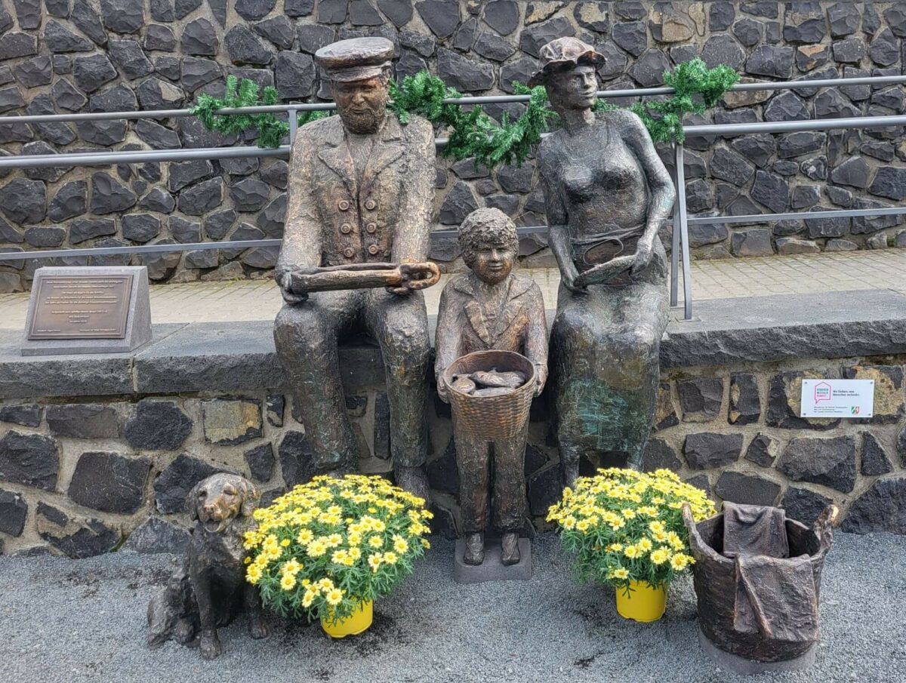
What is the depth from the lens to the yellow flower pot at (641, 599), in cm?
269.7
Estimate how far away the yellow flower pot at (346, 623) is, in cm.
266.6
